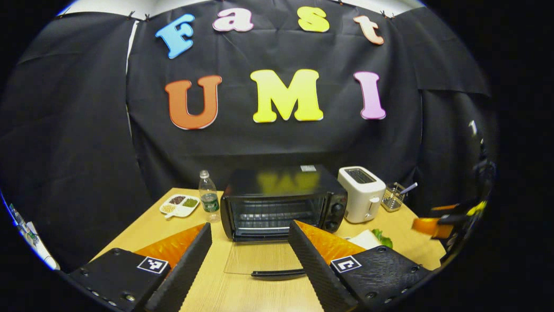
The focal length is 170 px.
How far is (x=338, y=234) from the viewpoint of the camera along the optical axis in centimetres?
45.3

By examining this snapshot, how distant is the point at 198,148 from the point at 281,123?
1.405 feet

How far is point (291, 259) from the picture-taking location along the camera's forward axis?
37.2 cm

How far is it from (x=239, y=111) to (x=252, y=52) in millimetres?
358

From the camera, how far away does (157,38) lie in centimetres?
55.3

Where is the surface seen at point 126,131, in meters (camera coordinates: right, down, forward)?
(-0.778, -0.145, 0.617)

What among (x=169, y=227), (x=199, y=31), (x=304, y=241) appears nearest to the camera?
(x=304, y=241)

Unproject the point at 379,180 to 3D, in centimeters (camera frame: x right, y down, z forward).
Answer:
(34.8, 9.2, 48.9)

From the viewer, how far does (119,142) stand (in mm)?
577

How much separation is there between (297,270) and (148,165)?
924 millimetres

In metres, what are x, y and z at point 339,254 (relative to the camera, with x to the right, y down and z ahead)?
(0.043, 0.070, 0.085)

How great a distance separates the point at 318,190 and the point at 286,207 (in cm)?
20.2

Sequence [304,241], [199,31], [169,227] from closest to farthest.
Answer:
[304,241] < [169,227] < [199,31]

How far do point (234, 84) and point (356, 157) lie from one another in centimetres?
73.6

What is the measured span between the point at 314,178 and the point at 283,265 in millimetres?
285

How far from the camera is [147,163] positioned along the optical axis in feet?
2.46

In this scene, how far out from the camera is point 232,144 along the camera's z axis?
0.78 metres

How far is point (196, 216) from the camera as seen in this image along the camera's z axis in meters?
0.54

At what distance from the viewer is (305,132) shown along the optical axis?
0.79m

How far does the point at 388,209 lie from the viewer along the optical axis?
52.2 cm

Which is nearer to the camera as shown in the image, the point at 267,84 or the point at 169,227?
the point at 169,227

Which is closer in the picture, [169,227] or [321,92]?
[169,227]

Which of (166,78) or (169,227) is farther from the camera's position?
(166,78)
